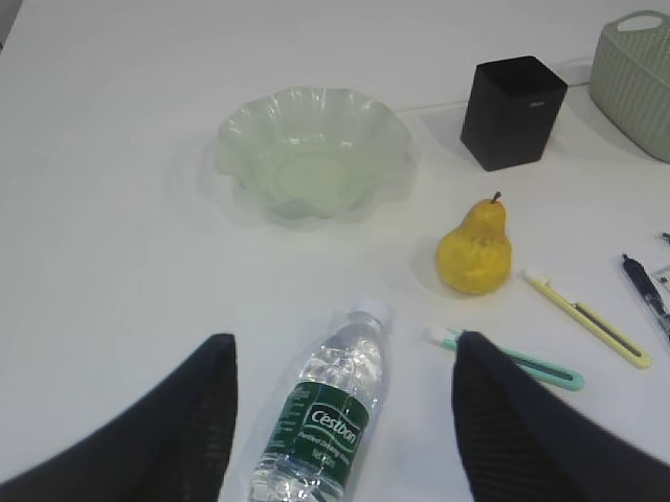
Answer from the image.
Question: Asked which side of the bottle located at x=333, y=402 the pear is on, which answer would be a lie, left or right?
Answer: left

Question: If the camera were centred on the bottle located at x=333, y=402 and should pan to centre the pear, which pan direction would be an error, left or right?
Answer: left

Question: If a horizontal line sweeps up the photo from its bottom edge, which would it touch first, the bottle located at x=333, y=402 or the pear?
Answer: the bottle

